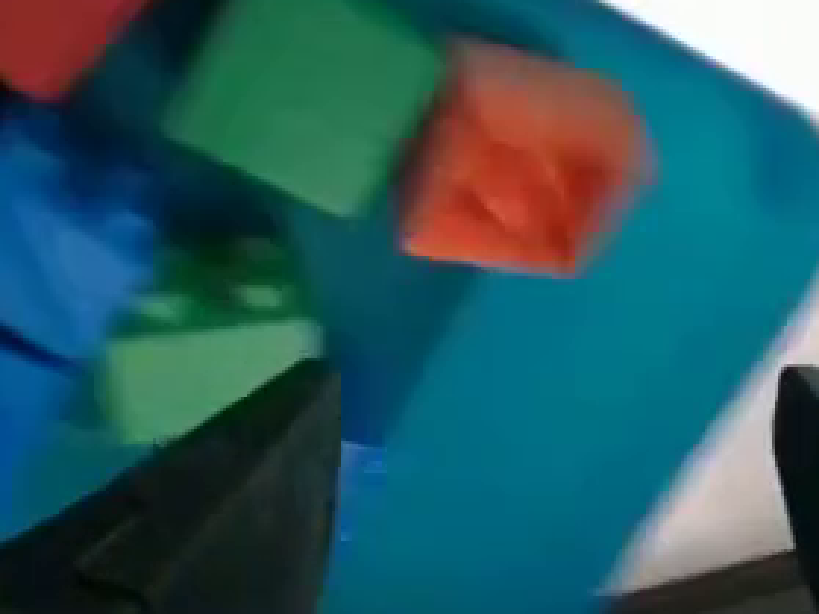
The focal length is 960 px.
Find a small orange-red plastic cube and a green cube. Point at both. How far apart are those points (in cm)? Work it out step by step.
Small orange-red plastic cube: pixel (521, 160), depth: about 15.1 cm
Green cube: pixel (300, 74), depth: about 13.4 cm
Gap in the image plane: about 3.3 cm
Depth gap = 15.1 - 13.4 = 1.7 cm
Distance = sqrt(gap in the image plane^2 + depth gap^2) = sqrt(3.3^2 + 1.7^2) = 3.7 cm
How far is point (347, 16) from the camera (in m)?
0.133
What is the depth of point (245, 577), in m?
0.076
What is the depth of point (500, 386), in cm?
18.0
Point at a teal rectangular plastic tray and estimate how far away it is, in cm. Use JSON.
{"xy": [685, 351], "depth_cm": 14.8}
